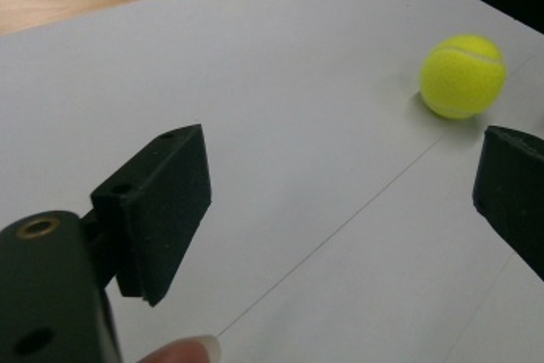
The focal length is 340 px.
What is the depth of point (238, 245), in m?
0.200
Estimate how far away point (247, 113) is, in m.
0.264
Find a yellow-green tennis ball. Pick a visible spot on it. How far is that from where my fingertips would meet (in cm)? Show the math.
Where the fingertips would meet: pixel (335, 159), depth ≈ 10.8 cm
Yellow-green tennis ball: pixel (463, 71), depth ≈ 25.5 cm
Ahead = object depth - fingertip depth = 25.5 - 10.8 = 14.7 cm
Right of the fingertips ≈ 10.2 cm
Down from the fingertips ≈ -7.3 cm
Total distance = √(ahead² + right² + down²) = √(14.7² + 10.2² + (-7.3)²) = 19.3 cm
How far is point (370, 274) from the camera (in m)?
0.204
